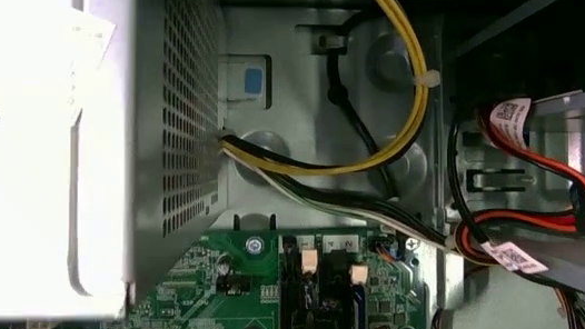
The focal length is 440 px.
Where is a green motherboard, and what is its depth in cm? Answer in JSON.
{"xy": [214, 307], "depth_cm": 20.0}
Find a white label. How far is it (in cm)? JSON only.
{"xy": [507, 118], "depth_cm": 15.0}
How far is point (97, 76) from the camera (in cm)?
6.1
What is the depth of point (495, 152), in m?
0.21
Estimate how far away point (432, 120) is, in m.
0.22
